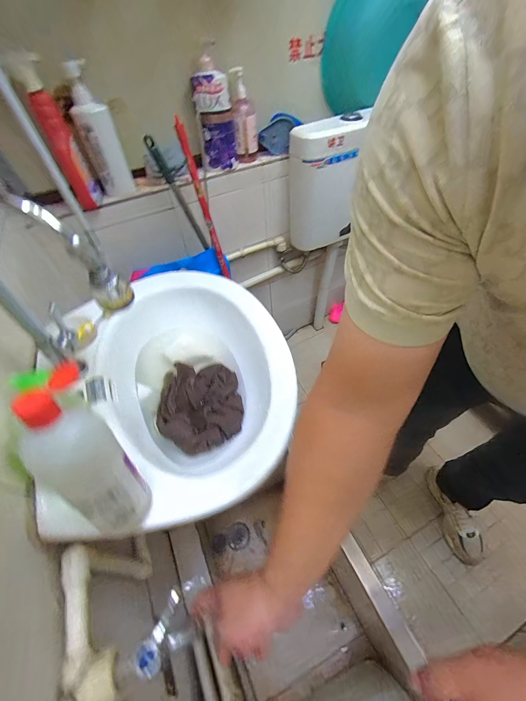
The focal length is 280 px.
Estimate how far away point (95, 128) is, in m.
0.675
